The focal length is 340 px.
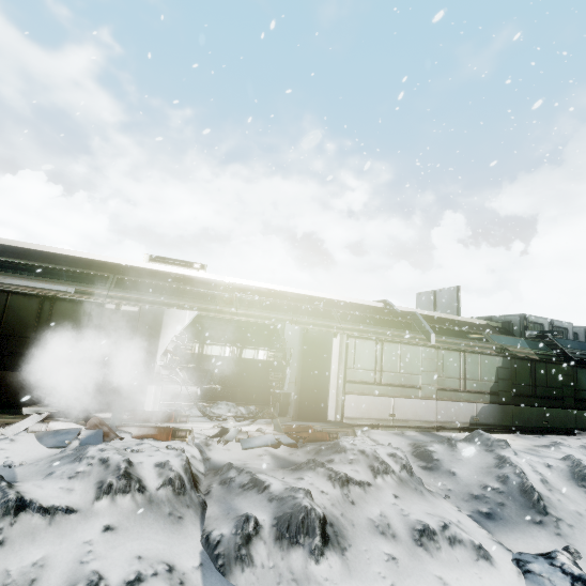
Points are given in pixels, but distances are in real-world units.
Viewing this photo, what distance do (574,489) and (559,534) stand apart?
6.95ft

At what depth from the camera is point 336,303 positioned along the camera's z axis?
555 inches

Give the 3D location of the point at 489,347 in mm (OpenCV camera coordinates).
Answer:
(7745, 2178, 14083)

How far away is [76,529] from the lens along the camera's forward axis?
4067mm

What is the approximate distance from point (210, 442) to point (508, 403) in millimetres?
11477

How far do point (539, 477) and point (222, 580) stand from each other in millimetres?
7705

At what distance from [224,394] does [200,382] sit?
4.66 feet

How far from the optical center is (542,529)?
6.77 metres

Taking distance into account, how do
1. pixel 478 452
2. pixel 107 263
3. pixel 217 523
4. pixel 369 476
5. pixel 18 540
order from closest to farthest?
pixel 18 540
pixel 217 523
pixel 369 476
pixel 478 452
pixel 107 263

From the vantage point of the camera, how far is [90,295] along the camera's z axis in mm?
8697

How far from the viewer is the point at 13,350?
761 centimetres

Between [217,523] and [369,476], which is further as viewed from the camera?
[369,476]

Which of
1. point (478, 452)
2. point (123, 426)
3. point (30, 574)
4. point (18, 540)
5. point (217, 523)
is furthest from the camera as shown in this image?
point (478, 452)

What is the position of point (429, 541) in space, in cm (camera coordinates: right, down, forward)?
(215, 397, 563)

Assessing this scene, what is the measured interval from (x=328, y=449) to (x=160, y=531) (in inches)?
154

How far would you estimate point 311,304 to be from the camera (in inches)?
523

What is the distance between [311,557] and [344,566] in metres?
0.52

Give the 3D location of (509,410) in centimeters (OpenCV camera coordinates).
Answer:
(806, 442, 1335)

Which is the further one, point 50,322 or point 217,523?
point 50,322

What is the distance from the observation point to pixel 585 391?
15150 millimetres

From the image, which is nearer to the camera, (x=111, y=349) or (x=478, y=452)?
(x=111, y=349)

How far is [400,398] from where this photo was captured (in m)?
11.5

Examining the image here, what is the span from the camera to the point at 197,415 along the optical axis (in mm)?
9113
